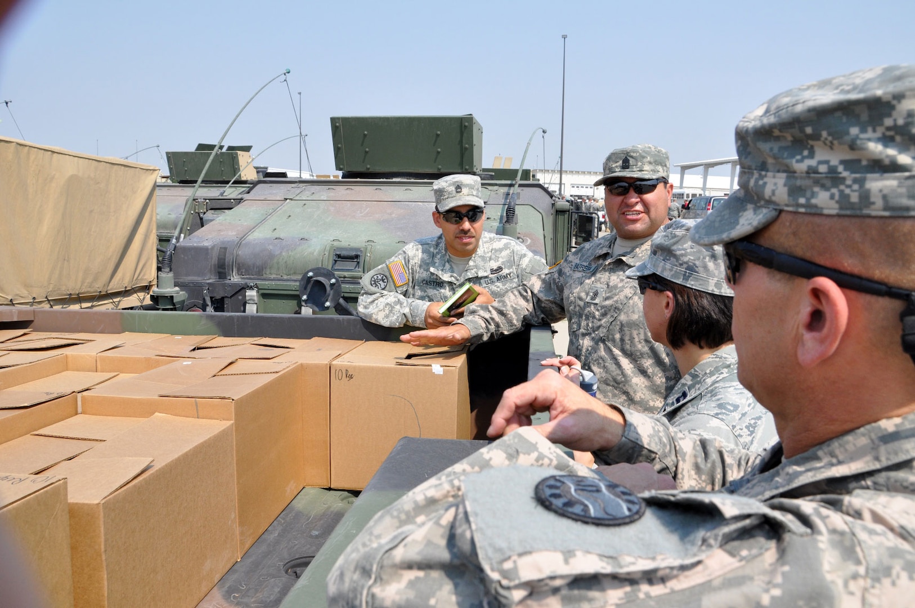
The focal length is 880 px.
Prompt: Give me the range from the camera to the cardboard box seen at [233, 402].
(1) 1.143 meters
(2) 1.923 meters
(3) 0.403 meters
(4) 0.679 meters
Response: (2) 1.923 meters

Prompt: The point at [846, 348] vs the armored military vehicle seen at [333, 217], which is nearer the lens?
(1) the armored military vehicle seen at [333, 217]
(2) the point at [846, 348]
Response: (2) the point at [846, 348]

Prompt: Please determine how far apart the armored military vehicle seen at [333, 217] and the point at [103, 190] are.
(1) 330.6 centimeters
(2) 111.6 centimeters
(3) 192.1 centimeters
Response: (2) 111.6 centimeters

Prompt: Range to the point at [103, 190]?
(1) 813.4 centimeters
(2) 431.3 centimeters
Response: (2) 431.3 centimeters

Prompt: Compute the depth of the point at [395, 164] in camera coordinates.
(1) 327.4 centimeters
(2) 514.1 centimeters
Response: (2) 514.1 centimeters

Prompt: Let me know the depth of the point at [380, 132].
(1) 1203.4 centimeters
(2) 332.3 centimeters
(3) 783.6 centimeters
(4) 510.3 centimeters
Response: (4) 510.3 centimeters

